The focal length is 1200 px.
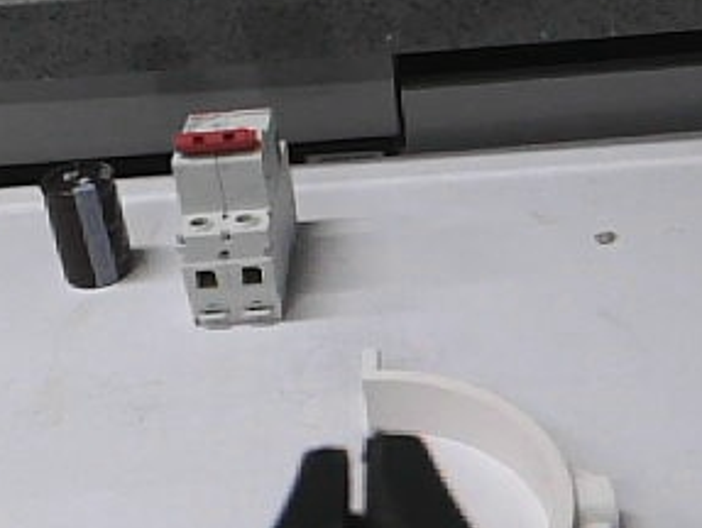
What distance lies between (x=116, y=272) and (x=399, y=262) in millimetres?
118

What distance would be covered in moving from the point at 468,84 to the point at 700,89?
107 mm

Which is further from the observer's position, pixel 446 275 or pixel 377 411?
pixel 446 275

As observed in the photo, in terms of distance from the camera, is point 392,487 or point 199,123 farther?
point 199,123

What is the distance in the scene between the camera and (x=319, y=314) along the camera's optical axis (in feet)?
1.537

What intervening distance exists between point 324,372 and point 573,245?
0.403ft

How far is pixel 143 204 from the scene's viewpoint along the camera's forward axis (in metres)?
0.561

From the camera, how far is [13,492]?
1.307ft

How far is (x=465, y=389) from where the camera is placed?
0.388 metres

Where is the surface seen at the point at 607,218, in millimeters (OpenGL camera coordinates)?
(108, 19, -506)

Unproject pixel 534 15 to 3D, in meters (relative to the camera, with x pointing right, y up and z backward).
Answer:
(0.080, 0.109, -0.522)

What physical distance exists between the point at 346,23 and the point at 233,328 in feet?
0.500

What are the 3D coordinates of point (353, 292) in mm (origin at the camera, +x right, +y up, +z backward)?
(1, -11, -479)

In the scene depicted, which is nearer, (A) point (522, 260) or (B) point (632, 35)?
(A) point (522, 260)

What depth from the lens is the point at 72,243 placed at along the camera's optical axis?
1.610 feet

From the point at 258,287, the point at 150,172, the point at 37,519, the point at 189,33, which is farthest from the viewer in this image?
the point at 150,172

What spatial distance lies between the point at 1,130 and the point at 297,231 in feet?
0.551

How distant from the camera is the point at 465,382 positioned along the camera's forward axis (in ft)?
1.288

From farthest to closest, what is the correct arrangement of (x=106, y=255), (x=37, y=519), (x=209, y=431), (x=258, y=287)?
(x=106, y=255), (x=258, y=287), (x=209, y=431), (x=37, y=519)

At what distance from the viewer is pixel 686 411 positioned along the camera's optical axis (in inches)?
15.62

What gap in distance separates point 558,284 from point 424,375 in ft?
0.312

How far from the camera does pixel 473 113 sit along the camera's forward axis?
1.874 feet

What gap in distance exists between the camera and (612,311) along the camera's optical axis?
0.449 m
